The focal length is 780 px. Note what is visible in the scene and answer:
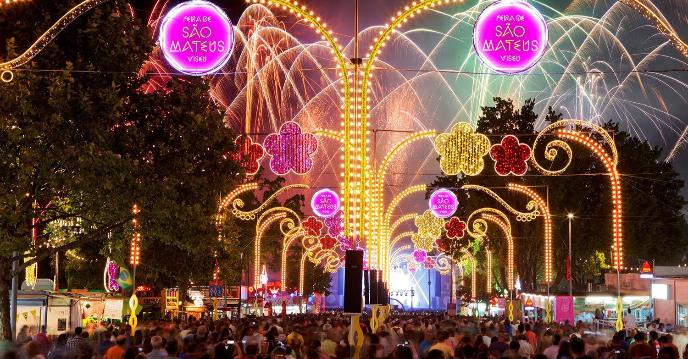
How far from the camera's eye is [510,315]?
135 feet

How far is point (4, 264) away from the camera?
20.3 metres

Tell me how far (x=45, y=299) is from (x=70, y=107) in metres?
12.5

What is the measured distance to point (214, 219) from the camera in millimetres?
36062

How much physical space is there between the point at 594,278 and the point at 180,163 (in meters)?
54.4

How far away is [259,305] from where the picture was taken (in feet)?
169

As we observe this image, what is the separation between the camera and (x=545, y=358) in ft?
36.1

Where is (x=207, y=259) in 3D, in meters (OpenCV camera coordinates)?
(-8.21, 4.78, 46.50)

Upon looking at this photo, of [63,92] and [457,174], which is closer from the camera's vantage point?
[63,92]

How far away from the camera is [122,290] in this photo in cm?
4875

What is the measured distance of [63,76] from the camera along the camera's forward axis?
57.3 ft

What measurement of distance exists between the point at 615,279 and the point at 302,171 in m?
29.6

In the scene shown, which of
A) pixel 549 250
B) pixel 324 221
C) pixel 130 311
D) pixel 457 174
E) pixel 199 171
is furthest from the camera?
pixel 457 174

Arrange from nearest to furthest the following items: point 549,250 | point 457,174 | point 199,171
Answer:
point 199,171 < point 549,250 < point 457,174

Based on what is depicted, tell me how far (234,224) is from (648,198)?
95.7 ft

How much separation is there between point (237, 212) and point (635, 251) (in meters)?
34.5

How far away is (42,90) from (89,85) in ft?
3.98

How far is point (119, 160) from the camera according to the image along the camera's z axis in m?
18.0

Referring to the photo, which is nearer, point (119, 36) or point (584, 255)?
point (119, 36)

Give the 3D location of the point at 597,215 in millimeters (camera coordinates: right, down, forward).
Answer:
(16897, 2385, 51719)

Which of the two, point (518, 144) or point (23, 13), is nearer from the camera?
point (23, 13)

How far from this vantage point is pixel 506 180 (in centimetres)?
5162

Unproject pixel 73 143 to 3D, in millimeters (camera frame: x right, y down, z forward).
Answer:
(-6383, -843, 18281)
